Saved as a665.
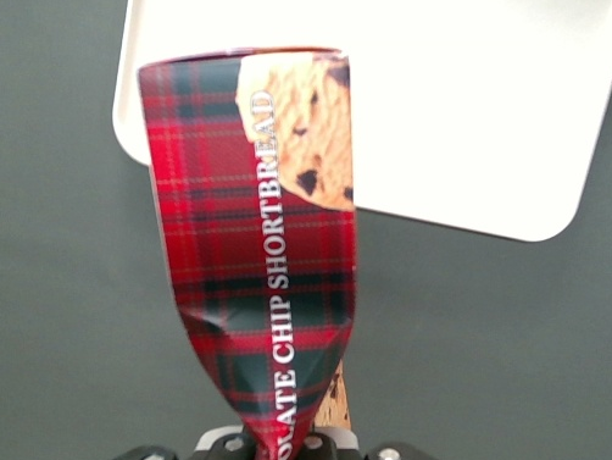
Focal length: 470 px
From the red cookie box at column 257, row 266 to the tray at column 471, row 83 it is 0.327 m.
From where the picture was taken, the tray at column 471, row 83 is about 0.373 m away.
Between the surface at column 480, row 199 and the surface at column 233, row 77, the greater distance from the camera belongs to the surface at column 480, row 199.
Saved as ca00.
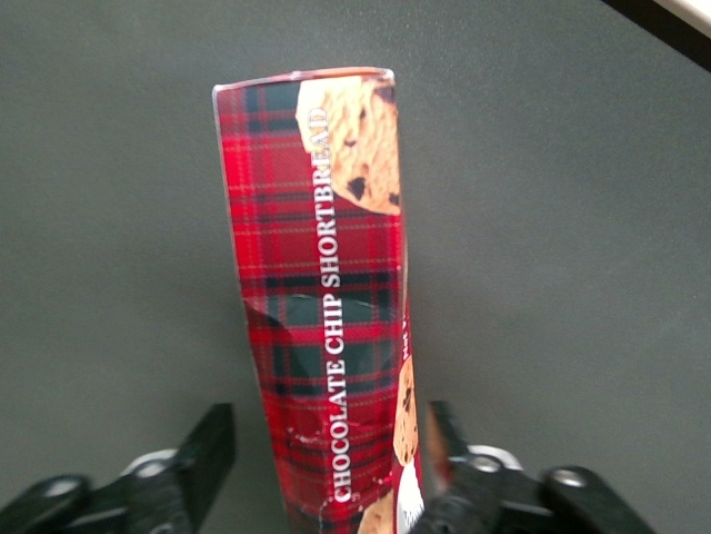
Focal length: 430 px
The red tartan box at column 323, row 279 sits 0.114 m from the camera.
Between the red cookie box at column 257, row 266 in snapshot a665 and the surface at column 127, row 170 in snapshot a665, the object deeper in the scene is the surface at column 127, row 170 in snapshot a665.
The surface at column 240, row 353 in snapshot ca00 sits 0.199 m from the camera.
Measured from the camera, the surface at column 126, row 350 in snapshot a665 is 0.397 m away.
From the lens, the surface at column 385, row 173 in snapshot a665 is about 0.380 m away.
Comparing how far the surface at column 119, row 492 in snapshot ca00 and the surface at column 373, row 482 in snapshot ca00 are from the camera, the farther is the surface at column 373, row 482 in snapshot ca00.
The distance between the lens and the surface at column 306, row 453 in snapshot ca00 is 0.124 m.
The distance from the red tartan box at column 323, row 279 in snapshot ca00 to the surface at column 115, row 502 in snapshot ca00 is 0.074 m.
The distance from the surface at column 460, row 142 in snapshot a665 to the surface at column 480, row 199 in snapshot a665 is 0.050 m.
